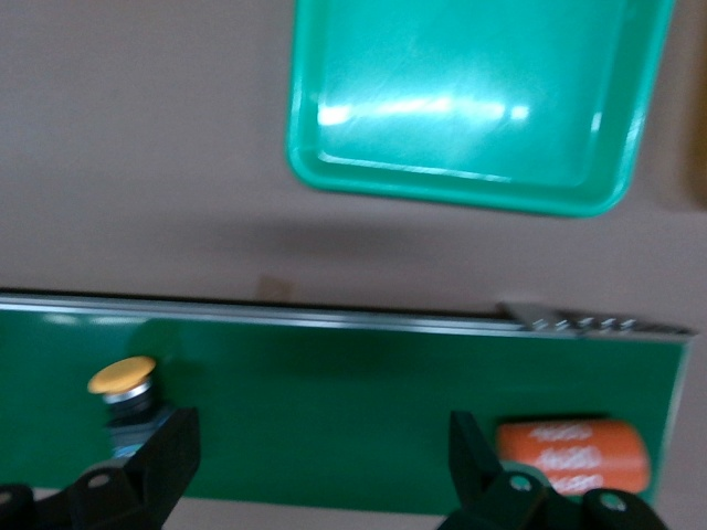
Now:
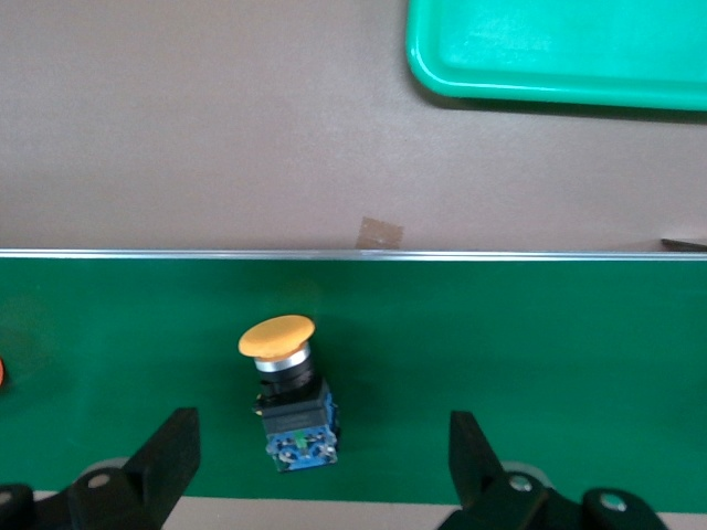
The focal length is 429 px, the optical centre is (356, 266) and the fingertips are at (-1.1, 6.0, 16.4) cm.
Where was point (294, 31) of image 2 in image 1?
[203, 125]
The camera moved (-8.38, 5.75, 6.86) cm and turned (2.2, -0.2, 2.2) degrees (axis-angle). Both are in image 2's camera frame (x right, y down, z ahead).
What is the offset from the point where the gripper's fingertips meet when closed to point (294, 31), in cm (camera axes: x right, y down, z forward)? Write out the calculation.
Match in image 1: (203, 125)
Lens distortion: small
With the camera's turn undone = (203, 125) rotated by (-2.2, 0.2, -2.2) degrees = (202, 149)
Disparity in y = 149 - 31 = 118 px
Pixels from centre = 149 - 266 = -117 px
Depth = (focal length * move down - pixels from centre * move ahead) / disparity = (429 * 5.75 - (-117) * 6.86) / 118 = (2466.75 - (-802.62)) / 118 = 3269.37 / 118 = 27.7 cm
Right of the camera ≈ -4.0 cm
Down from the camera ≈ -15.4 cm
Offset = (right, down, depth) - fingertips = (-4.0, -15.4, 27.7) - (-1.1, 6.0, 16.4) = (-2.9, -21.4, 11.3) cm
Between the fingers? no
